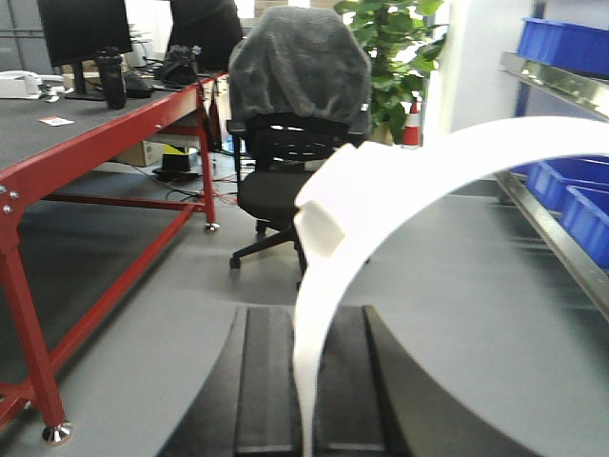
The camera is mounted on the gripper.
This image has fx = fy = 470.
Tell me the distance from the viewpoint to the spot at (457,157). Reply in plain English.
9 cm or so.
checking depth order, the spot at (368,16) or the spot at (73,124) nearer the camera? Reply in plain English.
The spot at (73,124) is nearer.
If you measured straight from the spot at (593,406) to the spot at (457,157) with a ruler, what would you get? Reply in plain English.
It's about 180 cm.
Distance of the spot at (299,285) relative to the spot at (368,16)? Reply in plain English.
That's roughly 174 cm.
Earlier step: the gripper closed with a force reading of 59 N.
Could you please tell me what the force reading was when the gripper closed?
59 N
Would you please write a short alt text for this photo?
A curved white object in front of the camera in a workspace with a red-framed table, a black office chair and metal shelving.
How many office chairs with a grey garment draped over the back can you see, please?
There is one such chair.
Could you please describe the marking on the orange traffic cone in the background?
The cone has a pale band around it.
